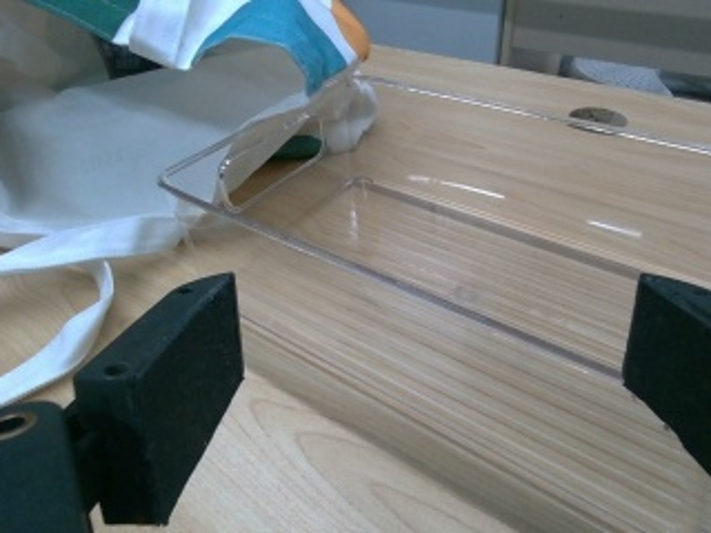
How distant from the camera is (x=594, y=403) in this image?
20.5 cm

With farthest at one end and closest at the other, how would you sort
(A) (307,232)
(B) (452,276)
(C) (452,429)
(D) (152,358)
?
(A) (307,232) → (B) (452,276) → (C) (452,429) → (D) (152,358)

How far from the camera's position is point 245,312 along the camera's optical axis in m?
0.266

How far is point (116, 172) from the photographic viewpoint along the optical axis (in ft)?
1.195

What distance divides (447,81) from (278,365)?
0.389m

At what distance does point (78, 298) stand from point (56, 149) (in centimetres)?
15.6

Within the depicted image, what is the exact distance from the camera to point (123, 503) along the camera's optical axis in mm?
69

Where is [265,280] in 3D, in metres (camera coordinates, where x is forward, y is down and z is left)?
(0.284, 0.008, 0.051)

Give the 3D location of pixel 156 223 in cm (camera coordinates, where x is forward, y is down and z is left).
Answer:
(29.5, -2.6, 11.7)

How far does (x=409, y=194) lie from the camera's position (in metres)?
0.344

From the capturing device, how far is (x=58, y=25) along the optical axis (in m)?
0.437

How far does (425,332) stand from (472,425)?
5.6cm

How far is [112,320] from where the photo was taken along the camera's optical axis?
269 mm

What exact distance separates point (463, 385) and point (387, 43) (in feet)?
5.441

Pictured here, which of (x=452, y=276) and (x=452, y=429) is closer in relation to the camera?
(x=452, y=429)

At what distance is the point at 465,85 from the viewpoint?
1.618ft

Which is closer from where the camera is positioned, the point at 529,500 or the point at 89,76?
the point at 529,500
